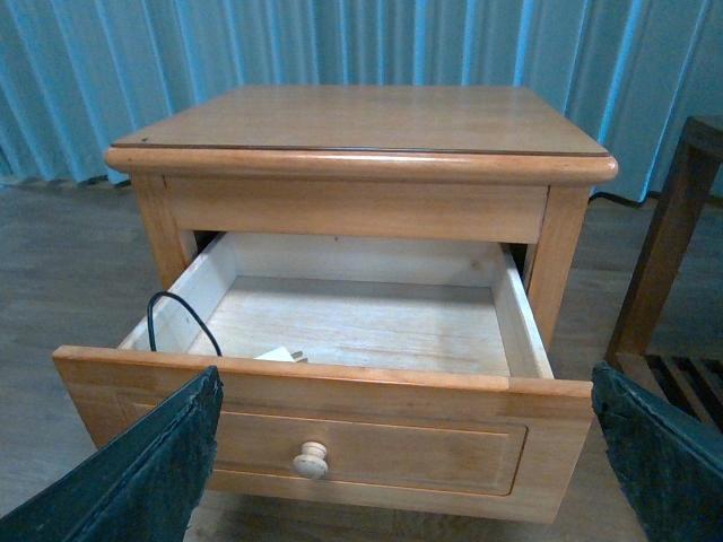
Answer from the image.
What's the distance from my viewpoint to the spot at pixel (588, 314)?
The camera is 99.3 cm from the spot at pixel (588, 314).
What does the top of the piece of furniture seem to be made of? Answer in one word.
Wood
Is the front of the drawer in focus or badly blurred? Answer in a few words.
In focus and clear
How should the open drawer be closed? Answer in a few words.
Push its front gently inward
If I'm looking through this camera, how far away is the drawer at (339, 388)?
About 29.2 cm from the camera.
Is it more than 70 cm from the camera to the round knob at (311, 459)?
no
